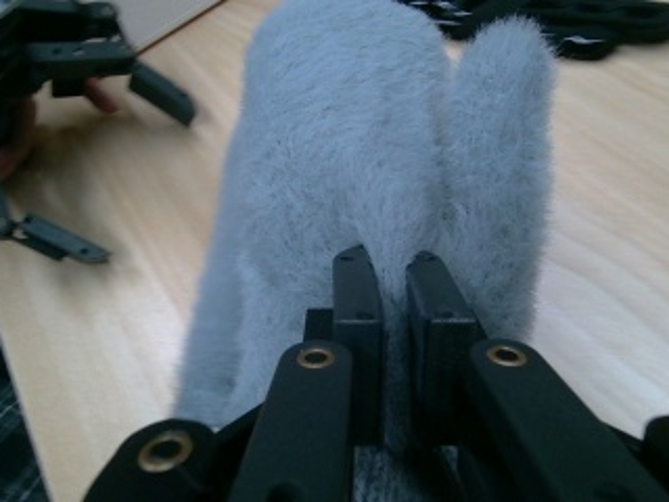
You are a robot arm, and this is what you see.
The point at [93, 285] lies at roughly 237 millimetres from the camera.
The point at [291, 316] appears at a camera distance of 130 millimetres.
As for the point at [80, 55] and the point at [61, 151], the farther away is the point at [61, 151].
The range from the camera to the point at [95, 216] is 258 millimetres.
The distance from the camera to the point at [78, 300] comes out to 235 millimetres.
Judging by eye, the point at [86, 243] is 228 millimetres from the camera.
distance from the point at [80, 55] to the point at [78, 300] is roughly 124 millimetres
